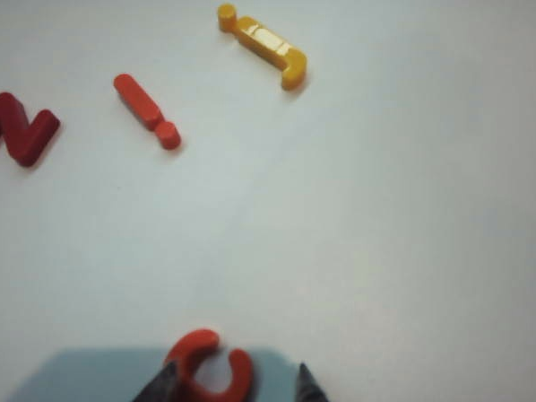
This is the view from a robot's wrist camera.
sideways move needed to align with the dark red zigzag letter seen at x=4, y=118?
0.081 m left
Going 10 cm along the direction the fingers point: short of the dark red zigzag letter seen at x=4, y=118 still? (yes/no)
no
